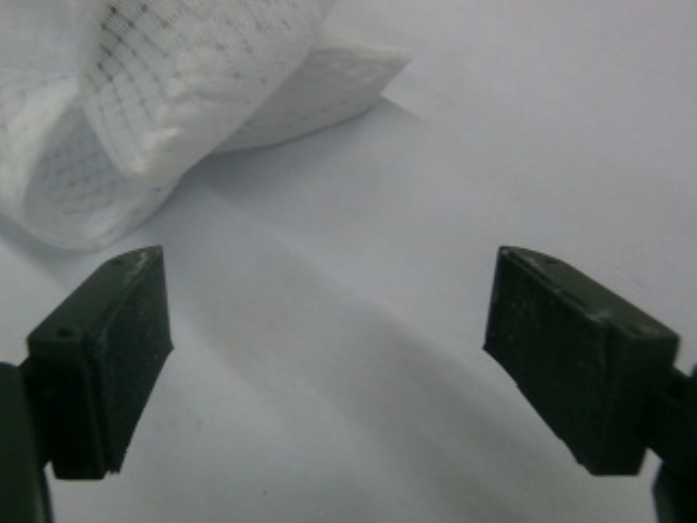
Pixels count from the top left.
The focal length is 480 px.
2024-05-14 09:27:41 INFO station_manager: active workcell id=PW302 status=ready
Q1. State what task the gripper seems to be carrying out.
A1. Possibly picking up white fabric

Q2. Looking at this photo, what's the depth of point 238,471?
A2. About 12.4 cm from the camera.

Q3. Length of the straight line joining point 240,59 and point 314,205?
A3. Approximately 6.1 cm.

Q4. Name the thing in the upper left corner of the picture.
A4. White mesh fabric

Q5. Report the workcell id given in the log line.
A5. PW302

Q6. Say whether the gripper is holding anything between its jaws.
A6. No, nothing

Q7. What is the Euclidean distance between point 441,430 and the point at 90,99?
A7. Looks like 12.6 cm.

Q8. Please tell me the depth of the point at 90,99 as seen from the camera.
A8. 11.6 cm from the camera.

